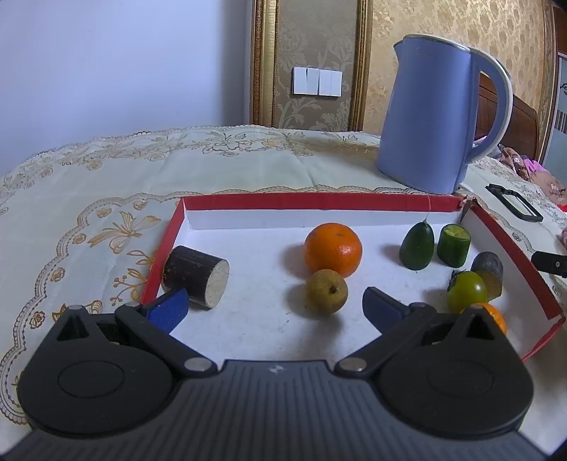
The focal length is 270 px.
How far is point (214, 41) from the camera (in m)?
0.670
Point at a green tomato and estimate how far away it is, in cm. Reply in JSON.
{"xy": [467, 290], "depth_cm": 14.9}
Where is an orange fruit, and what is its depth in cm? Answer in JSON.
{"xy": [333, 247], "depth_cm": 17.5}
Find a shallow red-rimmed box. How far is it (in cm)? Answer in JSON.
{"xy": [260, 319], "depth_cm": 16.3}
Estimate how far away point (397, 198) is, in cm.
24.5
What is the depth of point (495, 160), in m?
0.579
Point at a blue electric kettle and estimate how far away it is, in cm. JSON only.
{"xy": [426, 151], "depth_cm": 31.5}
